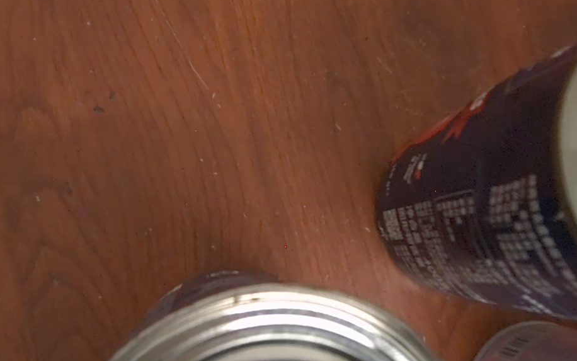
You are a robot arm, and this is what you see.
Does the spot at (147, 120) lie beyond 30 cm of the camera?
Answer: nope
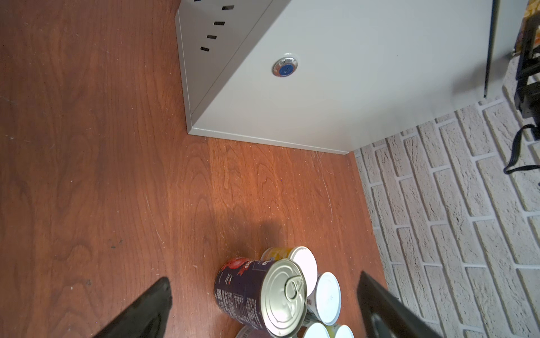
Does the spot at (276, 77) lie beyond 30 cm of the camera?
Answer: nope
